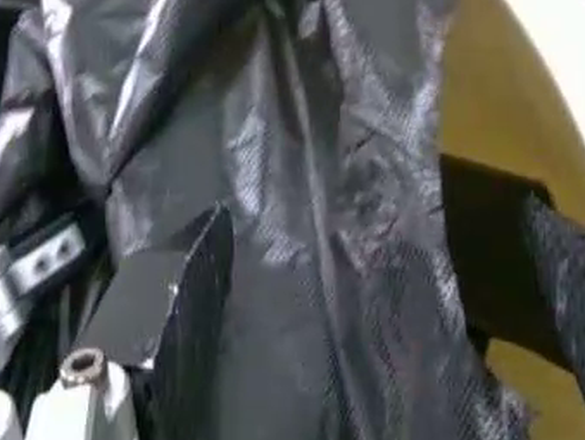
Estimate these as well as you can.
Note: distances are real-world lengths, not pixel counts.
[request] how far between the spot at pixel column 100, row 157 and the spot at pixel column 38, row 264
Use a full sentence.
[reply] The actual distance between the spot at pixel column 100, row 157 and the spot at pixel column 38, row 264 is close to 7.9 centimeters.
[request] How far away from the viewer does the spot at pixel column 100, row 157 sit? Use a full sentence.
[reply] The camera is separated from the spot at pixel column 100, row 157 by 16.4 centimeters.
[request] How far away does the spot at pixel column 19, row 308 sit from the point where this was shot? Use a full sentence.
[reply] From the viewpoint of this photo, the spot at pixel column 19, row 308 is 21.5 centimeters away.
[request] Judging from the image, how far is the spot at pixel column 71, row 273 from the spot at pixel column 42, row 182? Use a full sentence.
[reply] A straight line from the spot at pixel column 71, row 273 to the spot at pixel column 42, row 182 would be 3.0 centimeters long.
